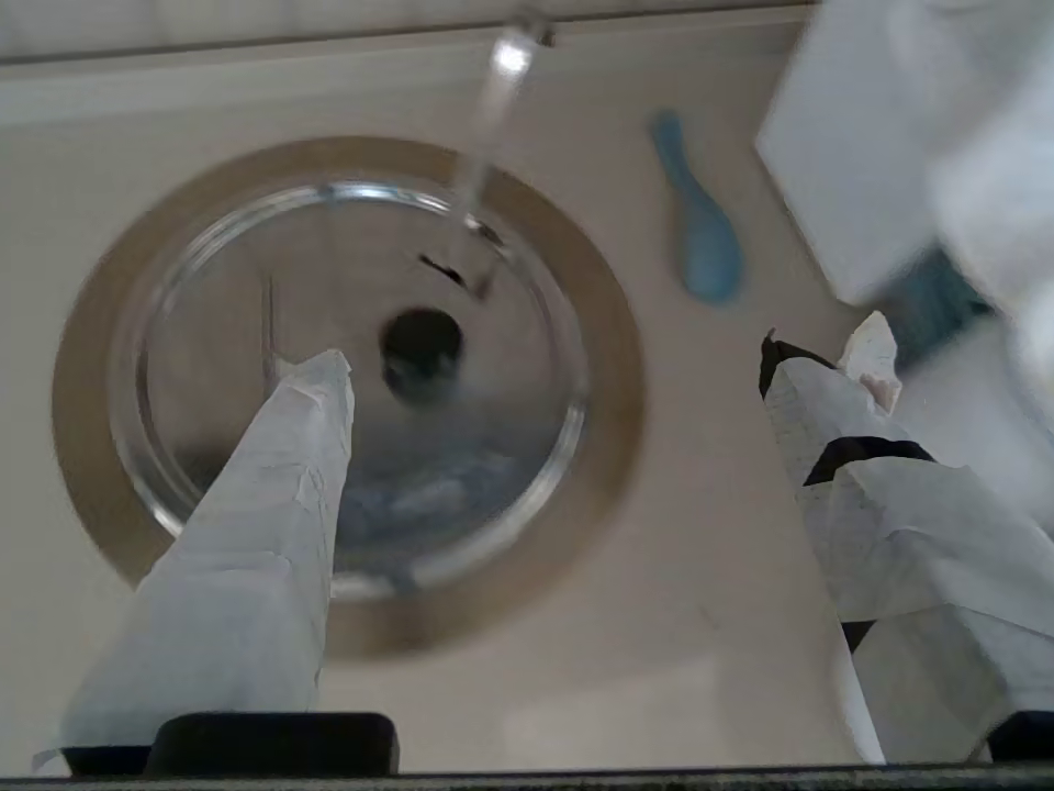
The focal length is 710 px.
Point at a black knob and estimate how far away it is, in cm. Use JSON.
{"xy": [421, 346], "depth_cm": 38.1}
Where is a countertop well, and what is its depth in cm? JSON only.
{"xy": [607, 439], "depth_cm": 38.9}
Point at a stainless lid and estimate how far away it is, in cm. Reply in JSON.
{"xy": [481, 439], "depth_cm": 38.3}
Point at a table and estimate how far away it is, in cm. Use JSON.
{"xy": [701, 659], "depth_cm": 34.8}
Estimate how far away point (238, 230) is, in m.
0.41
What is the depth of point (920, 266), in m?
0.39
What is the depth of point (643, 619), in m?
0.35
